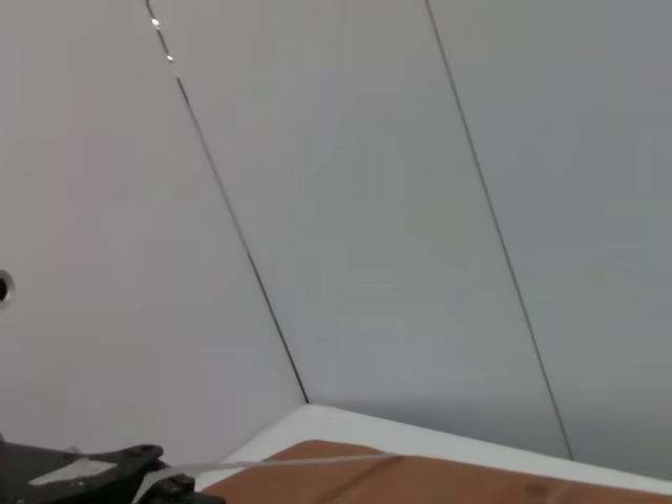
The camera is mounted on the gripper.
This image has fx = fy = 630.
[INFO] the spot at pixel (353, 438) observed depth: 84.3 cm
[INFO] the spot at pixel (581, 74) depth: 52.9 cm
[INFO] camera depth of the spot at pixel (68, 212): 84.5 cm
[INFO] the spot at pixel (582, 237) depth value: 58.0 cm
[INFO] distance the spot at pixel (158, 339) to the spot at pixel (300, 288): 21.4 cm
[INFO] est. distance the spot at pixel (353, 438) to the spot at pixel (581, 74): 53.5 cm
